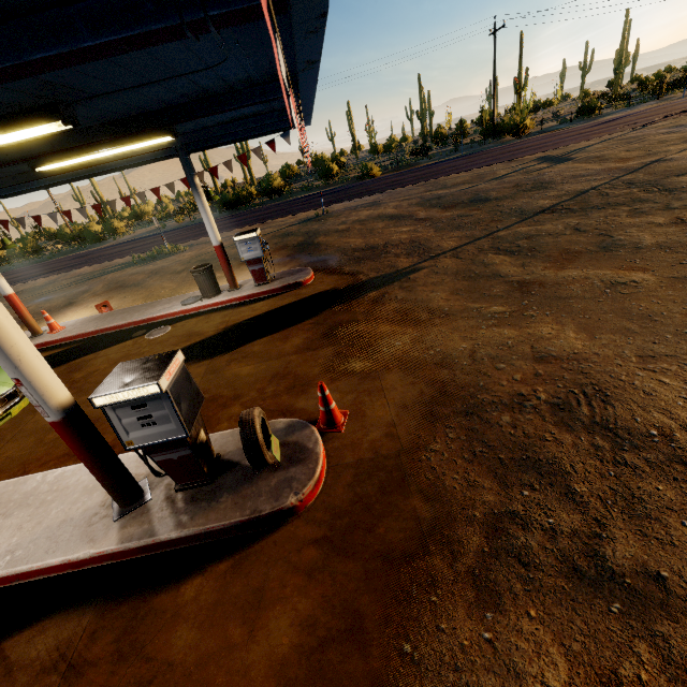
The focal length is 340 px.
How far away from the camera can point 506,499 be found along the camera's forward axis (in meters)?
3.37

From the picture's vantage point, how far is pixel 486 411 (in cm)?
439

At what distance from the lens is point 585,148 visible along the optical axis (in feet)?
57.0

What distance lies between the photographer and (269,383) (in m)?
5.97

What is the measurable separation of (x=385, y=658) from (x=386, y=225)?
13.2 meters

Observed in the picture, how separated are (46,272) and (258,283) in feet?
65.8

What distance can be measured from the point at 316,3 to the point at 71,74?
258 cm

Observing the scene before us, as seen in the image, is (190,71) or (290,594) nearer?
(290,594)

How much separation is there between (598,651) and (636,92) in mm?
60649

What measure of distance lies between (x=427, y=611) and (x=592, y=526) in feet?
5.25

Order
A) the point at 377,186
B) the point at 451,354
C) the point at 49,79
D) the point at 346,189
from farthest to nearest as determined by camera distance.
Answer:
the point at 346,189, the point at 377,186, the point at 451,354, the point at 49,79

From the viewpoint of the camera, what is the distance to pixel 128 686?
2691 millimetres

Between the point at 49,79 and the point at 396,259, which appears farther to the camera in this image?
the point at 396,259

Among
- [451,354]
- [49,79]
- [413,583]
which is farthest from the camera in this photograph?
[451,354]

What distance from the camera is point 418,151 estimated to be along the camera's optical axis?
3250cm

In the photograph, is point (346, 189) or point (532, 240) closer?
point (532, 240)

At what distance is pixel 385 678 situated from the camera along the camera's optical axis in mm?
2469

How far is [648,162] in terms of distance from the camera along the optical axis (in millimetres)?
12422

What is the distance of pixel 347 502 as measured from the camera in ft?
12.1

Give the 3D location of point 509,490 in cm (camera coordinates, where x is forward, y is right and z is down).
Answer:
(345, 166, 147)

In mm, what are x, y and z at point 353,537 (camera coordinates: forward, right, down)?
(3354, 100, 1892)

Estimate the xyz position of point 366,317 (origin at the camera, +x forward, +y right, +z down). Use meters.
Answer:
(7.46, 0.50, -0.57)

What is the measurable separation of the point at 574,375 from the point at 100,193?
66410mm
